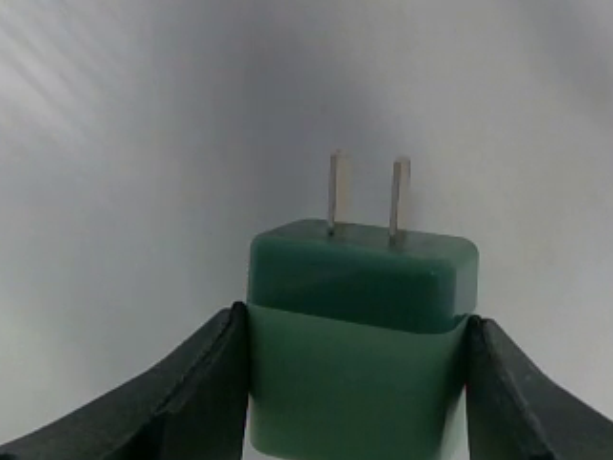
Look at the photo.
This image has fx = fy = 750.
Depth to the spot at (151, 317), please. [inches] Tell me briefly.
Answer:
In this image, the depth of the spot at (151, 317) is roughly 7.4 in.
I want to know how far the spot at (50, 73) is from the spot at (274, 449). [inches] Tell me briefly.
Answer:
As the crow flies, the spot at (50, 73) to the spot at (274, 449) is 3.5 in.
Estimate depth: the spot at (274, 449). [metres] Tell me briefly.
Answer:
In this image, the depth of the spot at (274, 449) is roughly 0.147 m.
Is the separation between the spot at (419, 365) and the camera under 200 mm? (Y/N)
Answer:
Y
